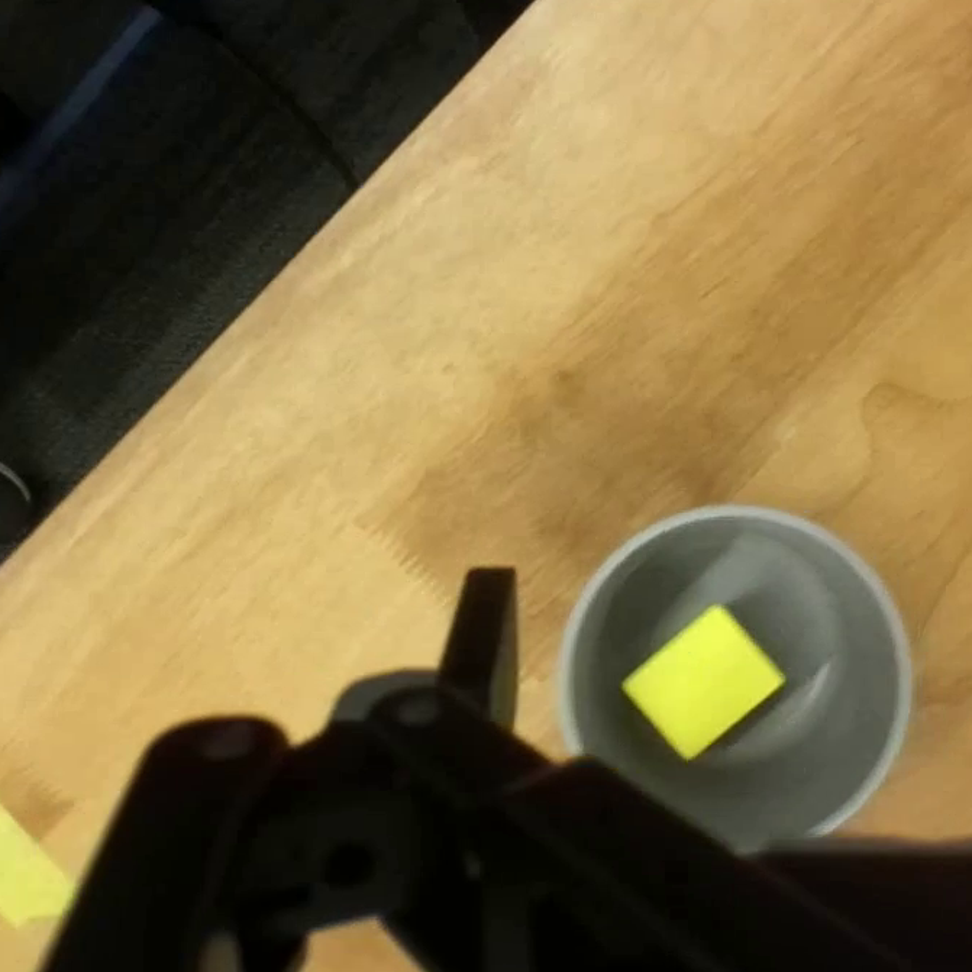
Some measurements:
- If a curtain were drawn across the photo starting from the left edge, would the yellow block at column 703, row 681 be hidden before the centre is?
- no
- If this photo were cut into a left photo and a right photo, which one, left or right, would the gray pot at column 827, row 710 mostly fit into?
- right
